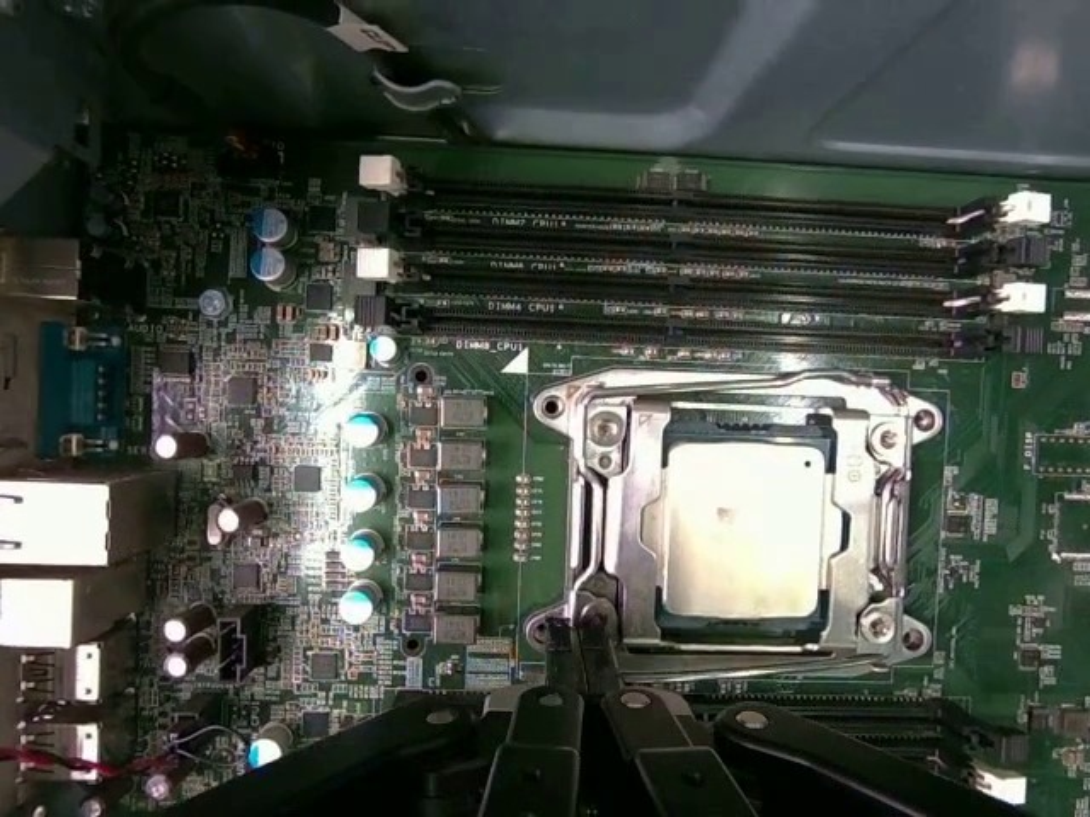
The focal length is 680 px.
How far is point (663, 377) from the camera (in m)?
0.169
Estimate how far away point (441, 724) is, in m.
0.103
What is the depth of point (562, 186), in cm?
16.6
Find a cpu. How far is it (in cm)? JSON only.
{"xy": [748, 533], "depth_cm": 16.4}
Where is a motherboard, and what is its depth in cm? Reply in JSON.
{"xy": [258, 256], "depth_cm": 15.6}
